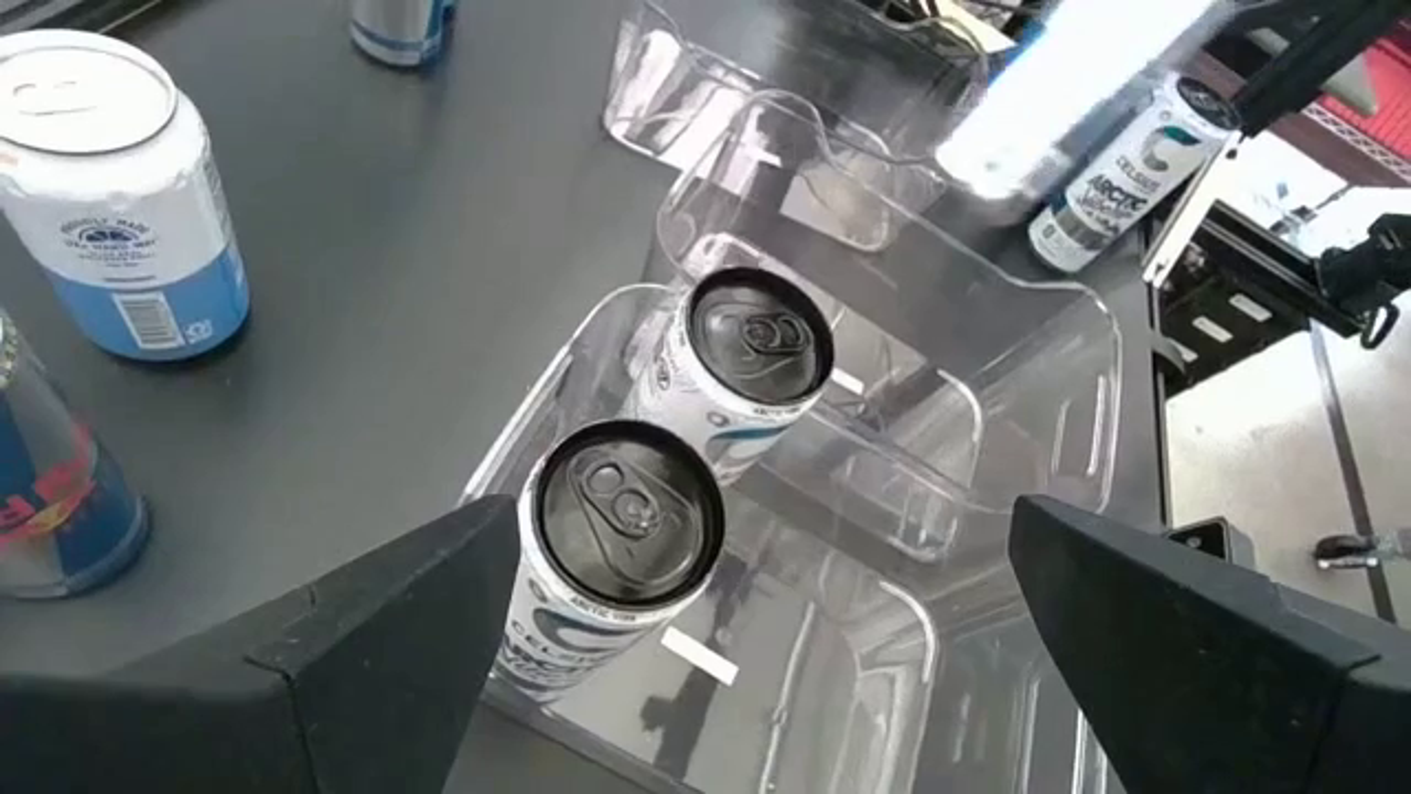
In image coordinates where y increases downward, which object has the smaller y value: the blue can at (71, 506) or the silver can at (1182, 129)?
the silver can
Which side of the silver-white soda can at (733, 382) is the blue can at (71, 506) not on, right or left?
right
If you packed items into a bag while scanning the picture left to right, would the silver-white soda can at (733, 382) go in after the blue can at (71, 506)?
yes
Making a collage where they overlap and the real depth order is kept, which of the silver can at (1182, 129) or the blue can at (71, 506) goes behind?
the silver can
